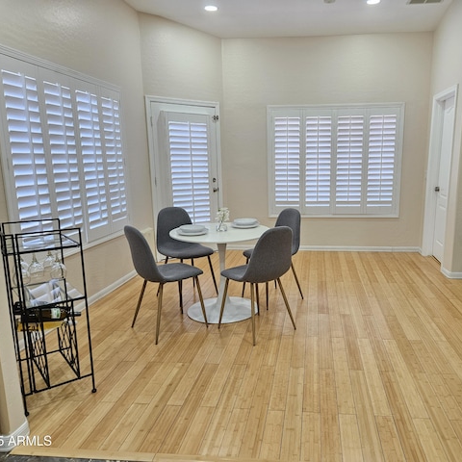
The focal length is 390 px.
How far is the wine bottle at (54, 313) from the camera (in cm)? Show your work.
Edge pixels: (20, 317), (81, 313)
Actual size ~ 34.1 cm
Size in the image = sqrt((81 - 20)**2 + (317 - 313)**2) = 61 px
Distance = focal length * actual size / size in the image = 390 * 34.1 / 61 = 218.0 cm
